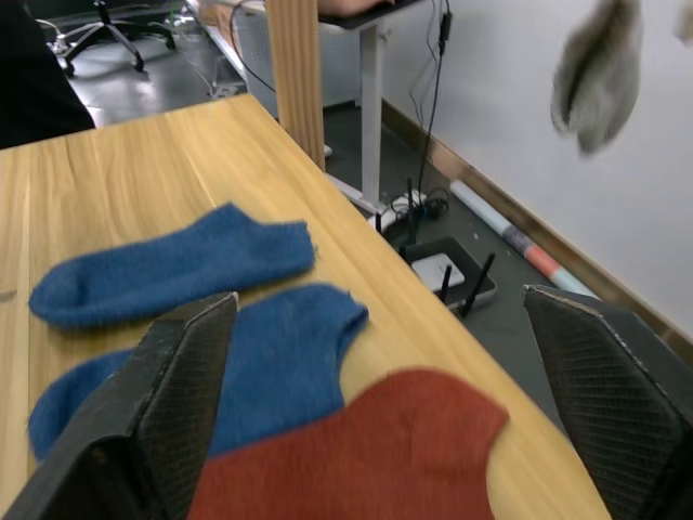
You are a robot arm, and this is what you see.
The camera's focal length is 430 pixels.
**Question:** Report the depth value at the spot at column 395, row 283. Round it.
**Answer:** 29cm

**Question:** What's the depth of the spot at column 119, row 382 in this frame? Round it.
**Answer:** 6cm

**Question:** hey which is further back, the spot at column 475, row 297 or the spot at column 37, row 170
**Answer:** the spot at column 475, row 297

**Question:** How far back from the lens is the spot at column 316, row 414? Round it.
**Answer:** 22cm

